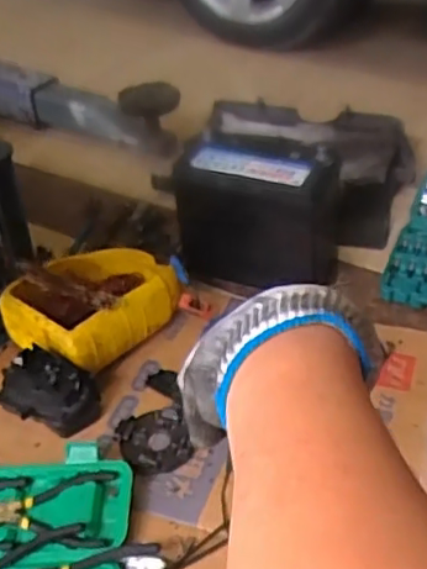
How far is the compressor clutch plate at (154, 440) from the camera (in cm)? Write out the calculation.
Endpoints: (120, 452), (188, 433)
Physical span ≈ 8.6 cm
Span in pixels = sqrt((188 - 120)^2 + (452 - 433)^2) = 71 px
Focal length ≈ 710 px
Distance from the camera = focal length * physical span / span in pixels = 710 * 8.6 / 71 = 86.0 cm
